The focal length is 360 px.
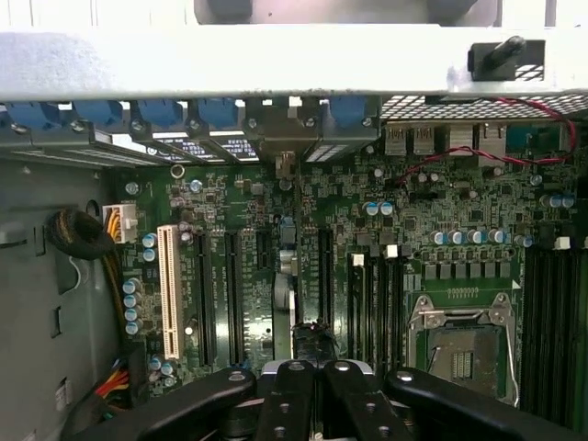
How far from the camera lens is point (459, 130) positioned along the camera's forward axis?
0.692 feet

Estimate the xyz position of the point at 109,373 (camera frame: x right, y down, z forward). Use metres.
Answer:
(-0.109, 0.088, 0.212)

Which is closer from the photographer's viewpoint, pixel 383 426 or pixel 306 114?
pixel 383 426

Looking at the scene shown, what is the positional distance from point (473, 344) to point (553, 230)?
0.096m

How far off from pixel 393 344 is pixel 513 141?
156mm

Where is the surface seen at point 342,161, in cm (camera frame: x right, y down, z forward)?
(3.2, -4.2, 23.8)

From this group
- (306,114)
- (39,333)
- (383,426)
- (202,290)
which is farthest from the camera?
(202,290)

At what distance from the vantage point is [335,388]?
3.74 inches

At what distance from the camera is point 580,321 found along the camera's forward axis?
0.828 ft

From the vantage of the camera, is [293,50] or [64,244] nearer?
[293,50]

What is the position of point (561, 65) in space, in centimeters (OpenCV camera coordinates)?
(6.8, -4.0, 9.0)

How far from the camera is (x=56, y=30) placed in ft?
0.273

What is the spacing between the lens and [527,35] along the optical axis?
0.090 metres

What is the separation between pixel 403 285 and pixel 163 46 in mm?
210

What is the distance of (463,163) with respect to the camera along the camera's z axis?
0.241 m

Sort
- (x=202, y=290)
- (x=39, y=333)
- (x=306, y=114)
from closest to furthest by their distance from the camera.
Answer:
1. (x=306, y=114)
2. (x=39, y=333)
3. (x=202, y=290)

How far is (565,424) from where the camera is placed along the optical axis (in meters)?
0.258

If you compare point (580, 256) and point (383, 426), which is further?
point (580, 256)

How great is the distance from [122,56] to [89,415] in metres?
0.186

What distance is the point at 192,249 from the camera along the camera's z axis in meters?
0.239

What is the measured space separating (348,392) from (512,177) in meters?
0.216

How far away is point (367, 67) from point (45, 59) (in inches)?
3.02

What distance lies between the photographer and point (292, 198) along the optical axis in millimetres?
239
